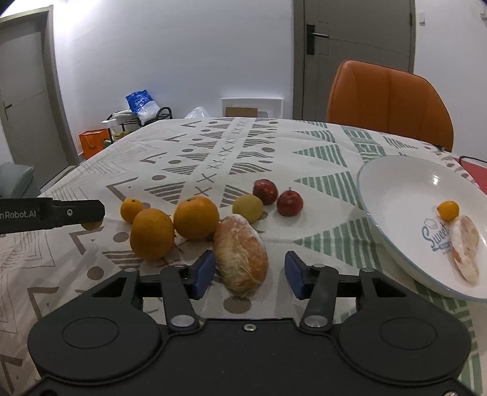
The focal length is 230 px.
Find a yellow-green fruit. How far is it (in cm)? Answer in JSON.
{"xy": [247, 205], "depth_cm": 19.9}
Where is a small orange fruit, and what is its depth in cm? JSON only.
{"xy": [197, 217], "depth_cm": 17.8}
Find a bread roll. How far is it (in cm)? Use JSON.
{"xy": [240, 253], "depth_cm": 13.5}
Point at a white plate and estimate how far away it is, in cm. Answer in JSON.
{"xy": [401, 191], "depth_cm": 21.8}
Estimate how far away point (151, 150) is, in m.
0.352
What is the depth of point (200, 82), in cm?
157.1
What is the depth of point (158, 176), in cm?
26.9
